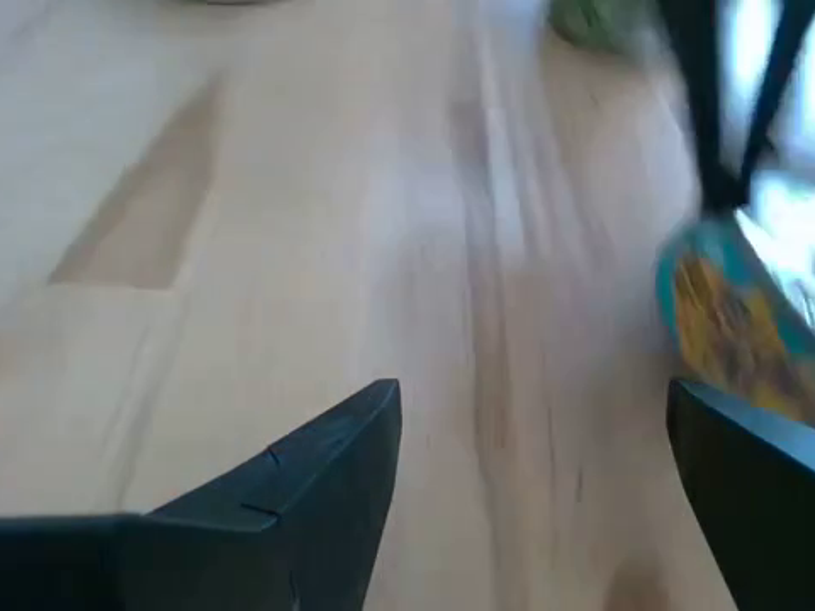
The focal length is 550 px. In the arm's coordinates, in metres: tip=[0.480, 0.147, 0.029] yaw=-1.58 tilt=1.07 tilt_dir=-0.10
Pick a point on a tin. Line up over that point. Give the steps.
Tin: pixel (795, 331)
Spot straight below the gripper: (511, 467)
Error right in the picture: about 0.053 m
Error up in the picture: about 0.014 m
Picture right, in the arm's axes = (cos(yaw), sin(yaw)) = (cos(-1.58), sin(-1.58)) = (-0.009, -1.000)
Picture up, in the arm's axes = (-sin(yaw), cos(yaw)) = (1.000, -0.009)
Move = error right * picture right + error up * picture up = 0.053 * (-0.009, -1.000) + 0.014 * (1.000, -0.009) = (0.014, -0.053) m
New position = tip + move = (0.480, 0.147) + (0.014, -0.053) = (0.494, 0.094) m
Distance to move = sqrt(0.014^2 + (-0.053)^2) = 0.055 m
Lined up already (within 0.02 m)? 0.055 >= 0.02, so no
